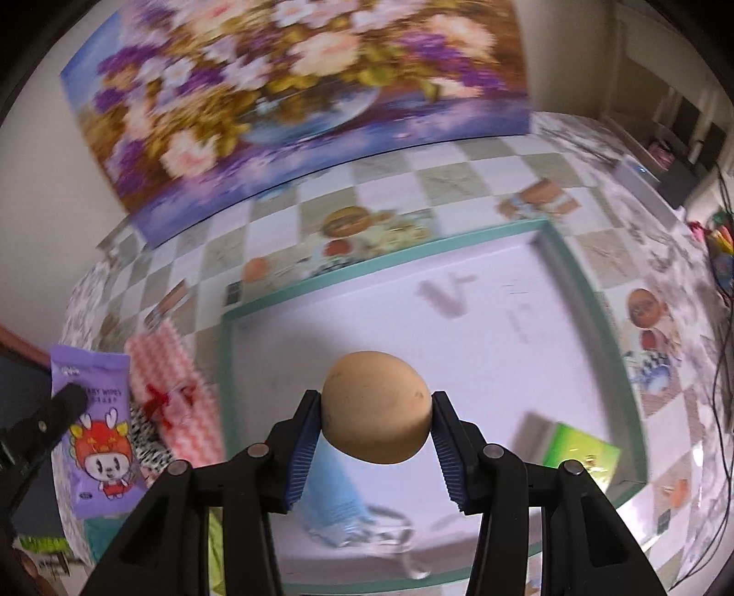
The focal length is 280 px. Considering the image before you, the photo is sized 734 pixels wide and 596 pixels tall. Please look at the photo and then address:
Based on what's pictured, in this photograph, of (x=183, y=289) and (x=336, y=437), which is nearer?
(x=336, y=437)

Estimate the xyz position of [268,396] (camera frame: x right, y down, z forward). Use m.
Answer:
(-0.084, 0.060, 0.213)

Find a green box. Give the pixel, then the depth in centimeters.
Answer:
(581, 454), 13.0 centimeters

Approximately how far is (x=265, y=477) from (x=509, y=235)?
0.762ft

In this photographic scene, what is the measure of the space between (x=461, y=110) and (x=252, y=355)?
35.7cm

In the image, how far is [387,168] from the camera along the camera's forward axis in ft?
0.941

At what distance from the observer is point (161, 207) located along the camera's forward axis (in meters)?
0.297

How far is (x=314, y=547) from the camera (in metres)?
0.161

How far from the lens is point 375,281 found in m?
0.226

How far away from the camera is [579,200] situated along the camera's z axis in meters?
0.225

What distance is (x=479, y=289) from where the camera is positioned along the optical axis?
0.212 metres

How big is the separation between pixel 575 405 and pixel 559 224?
0.563ft

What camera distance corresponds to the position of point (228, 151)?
0.265m

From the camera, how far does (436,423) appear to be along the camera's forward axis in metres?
0.103

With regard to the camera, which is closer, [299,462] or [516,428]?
[299,462]

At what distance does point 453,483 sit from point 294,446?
0.170ft

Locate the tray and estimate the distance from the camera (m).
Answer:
[390,263], 0.214 m

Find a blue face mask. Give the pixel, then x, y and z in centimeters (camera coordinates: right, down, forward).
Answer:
(330,495), at (-2.6, 10.9, 15.3)

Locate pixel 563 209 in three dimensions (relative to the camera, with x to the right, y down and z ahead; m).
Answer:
(0.198, -0.118, 0.225)

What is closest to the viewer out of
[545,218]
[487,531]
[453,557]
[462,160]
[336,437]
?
[487,531]

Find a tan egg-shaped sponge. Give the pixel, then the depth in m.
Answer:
(376, 405), 0.100 m
